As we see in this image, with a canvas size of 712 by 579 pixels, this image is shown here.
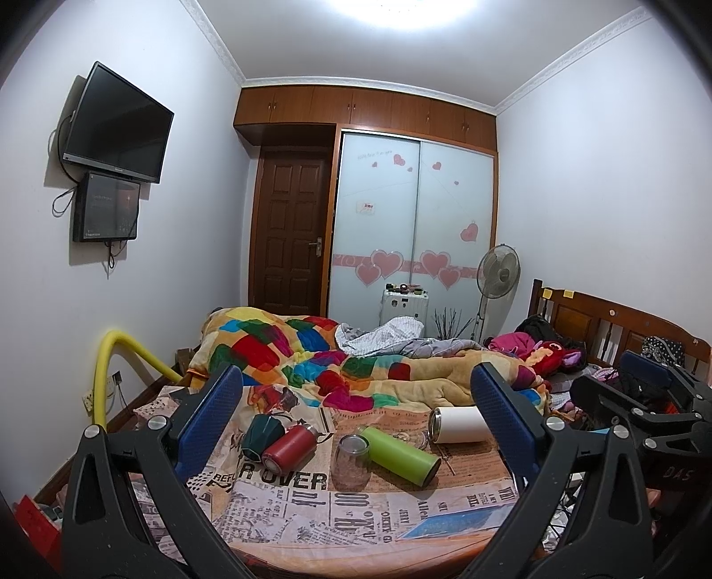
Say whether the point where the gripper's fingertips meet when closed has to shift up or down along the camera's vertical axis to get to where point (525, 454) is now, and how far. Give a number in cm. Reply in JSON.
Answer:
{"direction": "down", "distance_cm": 1.7}

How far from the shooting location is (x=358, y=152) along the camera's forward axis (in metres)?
2.25

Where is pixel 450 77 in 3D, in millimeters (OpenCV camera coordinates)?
(821, -1832, 1766)

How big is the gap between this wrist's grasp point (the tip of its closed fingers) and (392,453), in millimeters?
417

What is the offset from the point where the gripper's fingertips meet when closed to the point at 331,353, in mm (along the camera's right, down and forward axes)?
(-103, 242, 981)

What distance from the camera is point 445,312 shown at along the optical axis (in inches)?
96.71

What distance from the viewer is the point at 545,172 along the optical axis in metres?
1.54

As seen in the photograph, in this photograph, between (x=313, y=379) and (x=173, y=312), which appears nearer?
(x=313, y=379)

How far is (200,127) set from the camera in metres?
1.55

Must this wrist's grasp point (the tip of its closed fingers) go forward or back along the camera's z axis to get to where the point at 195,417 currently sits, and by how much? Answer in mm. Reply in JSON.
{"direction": "back", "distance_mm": 59}

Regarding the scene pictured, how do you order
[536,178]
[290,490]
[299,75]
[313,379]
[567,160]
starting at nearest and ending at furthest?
[290,490]
[313,379]
[567,160]
[536,178]
[299,75]

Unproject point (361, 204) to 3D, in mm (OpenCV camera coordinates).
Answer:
(39, -726, 2330)

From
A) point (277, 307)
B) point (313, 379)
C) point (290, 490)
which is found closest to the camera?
point (290, 490)

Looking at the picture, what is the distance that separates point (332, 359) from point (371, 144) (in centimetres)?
198.1

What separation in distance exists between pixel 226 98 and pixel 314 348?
224.8 cm

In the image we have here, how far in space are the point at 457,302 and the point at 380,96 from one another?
2088 millimetres

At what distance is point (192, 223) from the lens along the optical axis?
5.757 ft

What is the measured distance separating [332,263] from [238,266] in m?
1.21

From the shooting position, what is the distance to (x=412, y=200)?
2.33 metres

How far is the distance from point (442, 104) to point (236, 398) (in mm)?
2875

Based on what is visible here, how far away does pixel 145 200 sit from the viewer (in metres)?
1.15

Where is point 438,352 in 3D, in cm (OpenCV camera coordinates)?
(32.6, 26.2, 104.2)

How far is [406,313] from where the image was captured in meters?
2.12

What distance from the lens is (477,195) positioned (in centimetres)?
232.5

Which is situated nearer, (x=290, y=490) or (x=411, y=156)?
(x=290, y=490)

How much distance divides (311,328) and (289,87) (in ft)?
7.49
